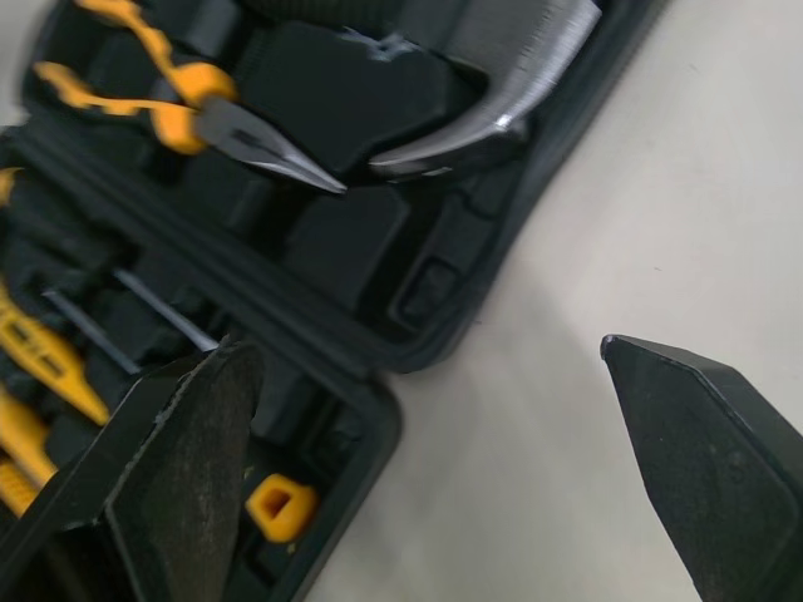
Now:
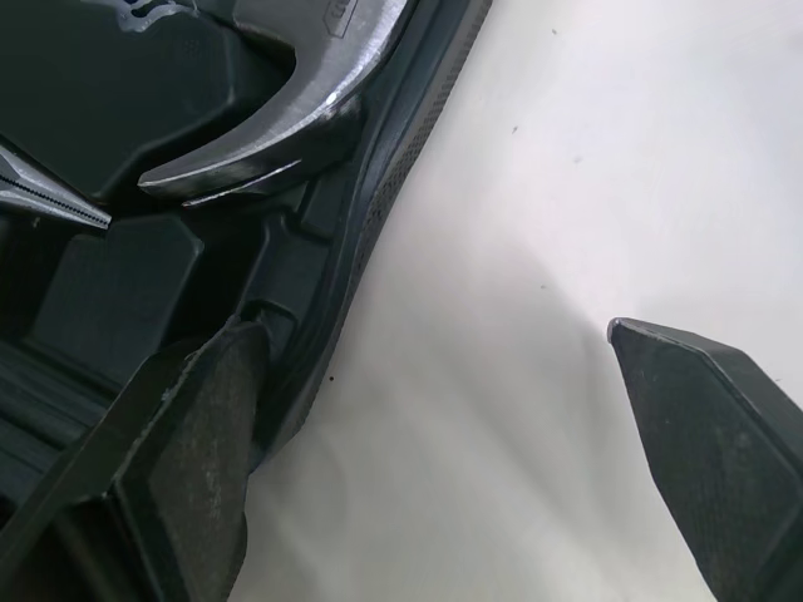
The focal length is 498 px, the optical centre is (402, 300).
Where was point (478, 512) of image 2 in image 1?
[596, 432]
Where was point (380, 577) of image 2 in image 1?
[509, 467]
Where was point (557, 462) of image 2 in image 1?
hidden
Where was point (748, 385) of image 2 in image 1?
on the gripper
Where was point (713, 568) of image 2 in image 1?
on the gripper
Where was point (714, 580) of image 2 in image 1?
on the gripper
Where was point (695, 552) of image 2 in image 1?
on the gripper
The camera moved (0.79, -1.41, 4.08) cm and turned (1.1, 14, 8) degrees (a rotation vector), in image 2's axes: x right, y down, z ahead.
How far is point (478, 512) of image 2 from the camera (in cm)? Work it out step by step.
Match in image 1: (596, 432)
Lens distortion: small
Corrected for the turn = (596, 432) rotated by (-1.1, -14, -8) degrees = (482, 415)
Disparity in y = 415 - 512 = -97 px
Pixels from centre = 415 - 300 = 115 px
Depth = (focal length · move down - pixels from centre · move ahead) / disparity = (498 · (-1.41) - 115 · 4.08) / (-97) = (-702.18 - 469.2) / (-97) = -1171.38 / (-97) = 12.1 cm
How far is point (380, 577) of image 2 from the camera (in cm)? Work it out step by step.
Match in image 1: (509, 467)
Lens distortion: small
Corrected for the turn = (509, 467) rotated by (-1.1, -14, -8) degrees = (409, 465)
Disparity in y = 465 - 577 = -112 px
Pixels from centre = 465 - 300 = 165 px
Depth = (focal length · move down - pixels from centre · move ahead) / disparity = (498 · (-1.41) - 165 · 4.08) / (-112) = (-702.18 - 673.2) / (-112) = -1375.38 / (-112) = 12.3 cm
